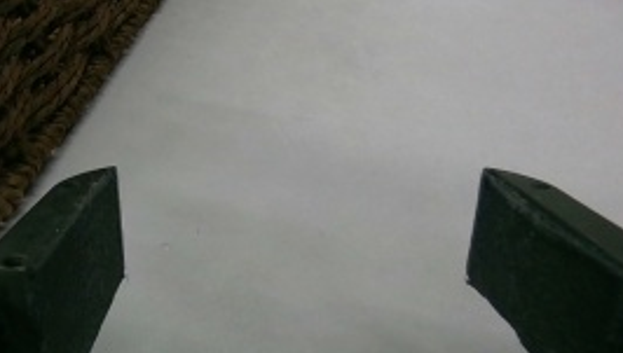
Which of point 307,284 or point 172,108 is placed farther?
point 172,108

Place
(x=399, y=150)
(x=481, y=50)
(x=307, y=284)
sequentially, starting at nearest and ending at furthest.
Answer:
1. (x=307, y=284)
2. (x=399, y=150)
3. (x=481, y=50)

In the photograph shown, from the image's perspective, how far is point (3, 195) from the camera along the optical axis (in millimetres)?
125

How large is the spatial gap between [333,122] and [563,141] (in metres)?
0.07

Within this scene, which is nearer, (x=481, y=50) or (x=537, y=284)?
(x=537, y=284)

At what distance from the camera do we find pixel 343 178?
6.00 inches

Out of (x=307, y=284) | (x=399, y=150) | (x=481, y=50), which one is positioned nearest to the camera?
(x=307, y=284)

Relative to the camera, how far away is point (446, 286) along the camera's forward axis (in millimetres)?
132

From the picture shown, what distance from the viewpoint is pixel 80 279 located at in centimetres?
7.2

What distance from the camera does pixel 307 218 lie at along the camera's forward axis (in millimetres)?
142

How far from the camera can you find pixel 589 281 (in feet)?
0.24

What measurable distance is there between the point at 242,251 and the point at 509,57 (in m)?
0.13

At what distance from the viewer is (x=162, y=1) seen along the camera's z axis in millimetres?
210

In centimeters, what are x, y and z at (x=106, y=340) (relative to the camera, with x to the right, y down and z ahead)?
(-4.8, 3.8, 11.5)

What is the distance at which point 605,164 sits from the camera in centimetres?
16.4

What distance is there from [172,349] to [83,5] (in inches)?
4.25

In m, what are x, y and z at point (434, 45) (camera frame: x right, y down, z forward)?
(0.046, -0.050, 0.199)

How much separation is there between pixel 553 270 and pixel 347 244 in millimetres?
64

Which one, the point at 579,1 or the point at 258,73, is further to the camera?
the point at 579,1

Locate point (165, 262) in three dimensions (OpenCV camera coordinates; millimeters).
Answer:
(-38, 23, 130)

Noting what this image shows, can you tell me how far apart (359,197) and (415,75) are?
6.1 cm

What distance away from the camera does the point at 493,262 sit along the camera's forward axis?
94mm

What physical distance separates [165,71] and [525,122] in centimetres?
12.4
